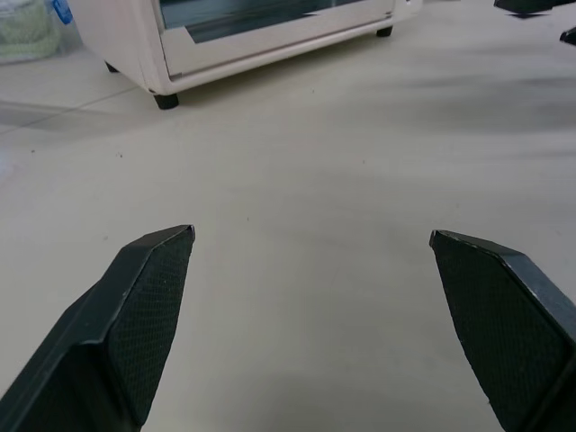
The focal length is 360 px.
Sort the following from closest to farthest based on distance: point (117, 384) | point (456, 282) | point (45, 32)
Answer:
point (117, 384) → point (456, 282) → point (45, 32)

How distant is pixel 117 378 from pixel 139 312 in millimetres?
12

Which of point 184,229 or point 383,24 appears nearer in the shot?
point 184,229

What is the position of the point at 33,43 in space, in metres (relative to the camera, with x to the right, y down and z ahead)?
(-0.323, -0.221, 0.445)

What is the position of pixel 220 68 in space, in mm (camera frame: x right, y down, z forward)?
(-58, -128, 305)

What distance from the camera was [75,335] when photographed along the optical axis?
0.06 metres

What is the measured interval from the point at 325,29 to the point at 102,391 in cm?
36.1

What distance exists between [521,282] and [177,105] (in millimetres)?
312

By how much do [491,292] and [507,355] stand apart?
0.041ft

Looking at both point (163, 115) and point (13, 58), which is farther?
point (13, 58)

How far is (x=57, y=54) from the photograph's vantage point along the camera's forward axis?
48.4cm

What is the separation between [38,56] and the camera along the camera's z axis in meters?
0.46

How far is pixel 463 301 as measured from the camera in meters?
0.09

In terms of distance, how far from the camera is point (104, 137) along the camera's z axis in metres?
0.30

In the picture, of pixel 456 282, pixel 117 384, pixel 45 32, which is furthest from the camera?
pixel 45 32

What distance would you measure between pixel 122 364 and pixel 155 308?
0.56 inches

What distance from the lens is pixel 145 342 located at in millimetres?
68

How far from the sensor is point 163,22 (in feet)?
0.86

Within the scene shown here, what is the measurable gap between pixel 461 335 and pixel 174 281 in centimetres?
7.1

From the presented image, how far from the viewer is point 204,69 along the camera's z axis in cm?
30.0

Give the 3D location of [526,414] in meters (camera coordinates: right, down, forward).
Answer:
(0.043, 0.036, 0.063)

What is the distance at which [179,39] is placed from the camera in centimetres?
27.5

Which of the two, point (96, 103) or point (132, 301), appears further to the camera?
point (96, 103)
